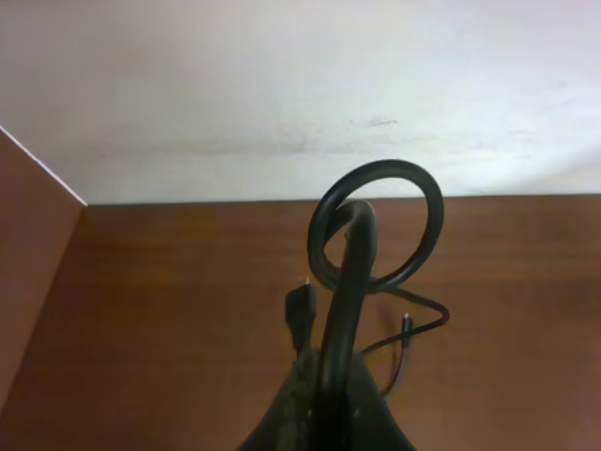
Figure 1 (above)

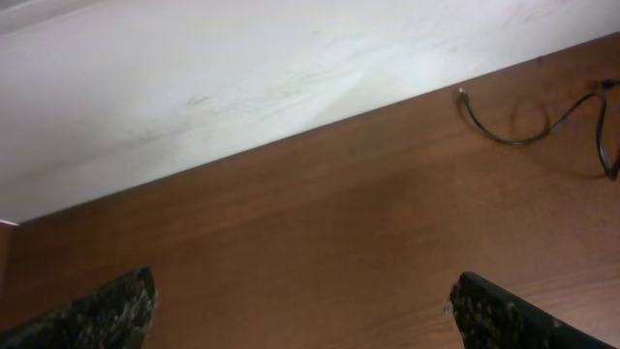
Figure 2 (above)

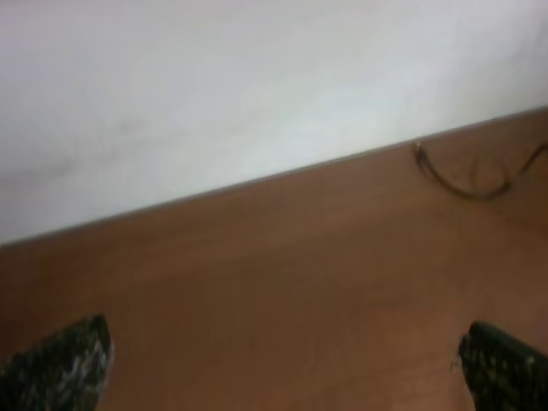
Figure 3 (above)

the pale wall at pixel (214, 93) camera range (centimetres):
54.7
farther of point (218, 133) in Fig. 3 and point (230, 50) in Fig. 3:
point (218, 133) in Fig. 3
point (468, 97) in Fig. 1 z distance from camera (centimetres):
49.0
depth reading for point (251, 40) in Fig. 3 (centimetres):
49.9
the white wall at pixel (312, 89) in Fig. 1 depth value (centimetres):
50.3
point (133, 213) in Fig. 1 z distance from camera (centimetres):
73.9
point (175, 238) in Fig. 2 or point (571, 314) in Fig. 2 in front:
point (571, 314) in Fig. 2
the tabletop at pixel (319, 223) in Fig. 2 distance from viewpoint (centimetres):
57.3
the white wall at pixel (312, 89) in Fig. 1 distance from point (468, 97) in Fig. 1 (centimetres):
19.6
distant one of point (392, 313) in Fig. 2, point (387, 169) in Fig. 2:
point (387, 169) in Fig. 2
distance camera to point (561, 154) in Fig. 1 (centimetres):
56.2
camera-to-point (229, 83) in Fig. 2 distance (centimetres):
50.2
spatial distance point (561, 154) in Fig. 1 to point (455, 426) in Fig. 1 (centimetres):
41.0
